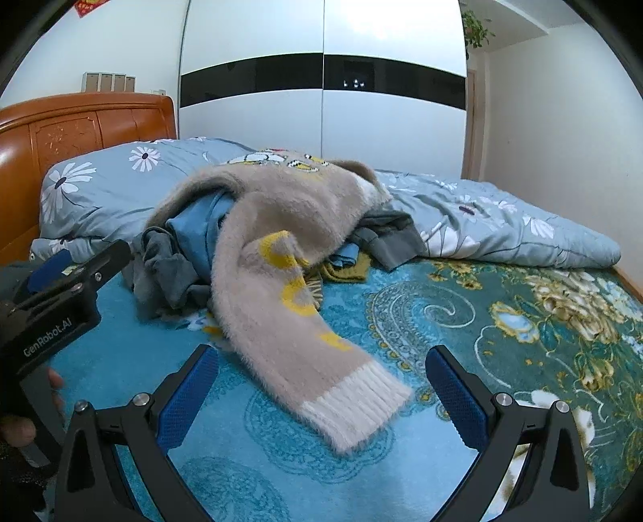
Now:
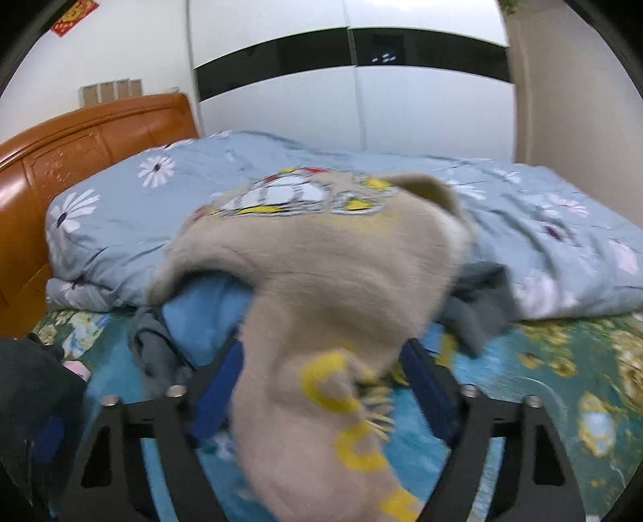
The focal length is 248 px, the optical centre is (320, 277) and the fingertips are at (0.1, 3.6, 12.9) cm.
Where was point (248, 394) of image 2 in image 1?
[227, 249]
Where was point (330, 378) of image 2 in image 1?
[280, 240]
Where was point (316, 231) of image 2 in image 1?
[275, 173]
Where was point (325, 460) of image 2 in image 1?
[273, 301]
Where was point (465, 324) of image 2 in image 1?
[376, 246]
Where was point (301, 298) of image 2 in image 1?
[264, 205]
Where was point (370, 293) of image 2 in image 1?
[307, 207]
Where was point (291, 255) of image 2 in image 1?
[260, 181]
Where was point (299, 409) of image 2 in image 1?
[258, 268]
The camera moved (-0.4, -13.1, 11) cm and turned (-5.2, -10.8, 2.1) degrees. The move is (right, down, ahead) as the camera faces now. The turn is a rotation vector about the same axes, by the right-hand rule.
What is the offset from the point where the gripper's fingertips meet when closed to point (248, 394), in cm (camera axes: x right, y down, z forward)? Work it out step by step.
Match in image 1: (227, 249)
Lens distortion: too large to triangulate
Depth by eye ≈ 15.2 cm
Right of the camera ≈ -4.9 cm
Down from the camera ≈ 8.0 cm
Offset = (right, down, depth) - fingertips = (-4.9, 8.0, 15.2) - (0.1, 3.6, 12.9) = (-5.0, 4.4, 2.3) cm
Between the fingers? no
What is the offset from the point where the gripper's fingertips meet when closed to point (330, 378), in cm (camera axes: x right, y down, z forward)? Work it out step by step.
Match in image 1: (280, 240)
Lens distortion: small
Without the rotation = (280, 240) rotated by (5.2, 10.8, -2.1) degrees = (325, 218)
Shift in y = 218 - 378 = -160 px
Pixels from centre = 218 - 277 = -59 px
Depth = (focal length * move down - pixels from centre * move ahead) / shift = (248 * (-13.1) - (-59) * 11) / (-160) = (-3248.8 - (-649)) / (-160) = -2599.8 / (-160) = 16.2 cm
Right of the camera ≈ 0.7 cm
Down from the camera ≈ 7.0 cm
Offset = (right, down, depth) - fingertips = (0.7, 7.0, 16.2) - (0.1, 3.6, 12.9) = (0.6, 3.4, 3.3) cm
Between the fingers? no
